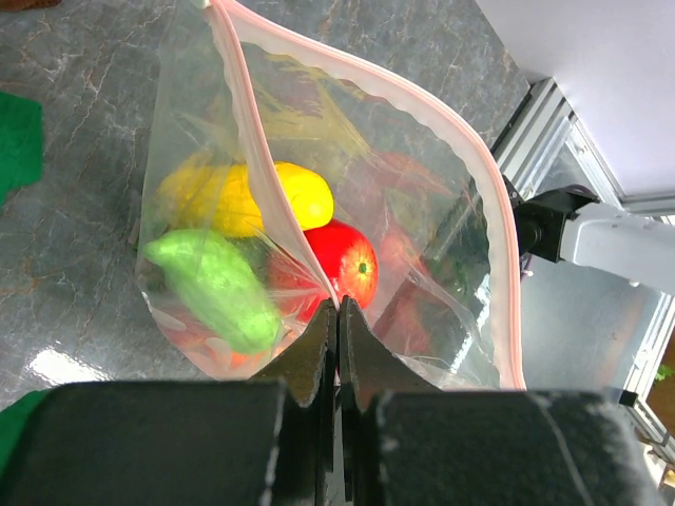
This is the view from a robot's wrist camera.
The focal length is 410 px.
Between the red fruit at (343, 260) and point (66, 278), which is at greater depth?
Point (66, 278) is deeper.
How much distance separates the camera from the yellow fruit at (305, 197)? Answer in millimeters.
The yellow fruit at (305, 197) sits about 270 mm away.
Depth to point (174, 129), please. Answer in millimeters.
380 mm or so.
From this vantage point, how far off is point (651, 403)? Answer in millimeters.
Approximately 803 mm.
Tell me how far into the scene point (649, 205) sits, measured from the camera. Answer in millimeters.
It's roughly 727 mm from the lens.
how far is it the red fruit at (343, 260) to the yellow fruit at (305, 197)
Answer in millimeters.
49 mm or so.
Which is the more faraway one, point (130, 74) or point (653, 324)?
Point (653, 324) is the more distant one.
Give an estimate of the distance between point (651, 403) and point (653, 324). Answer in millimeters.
My estimate is 154 mm.
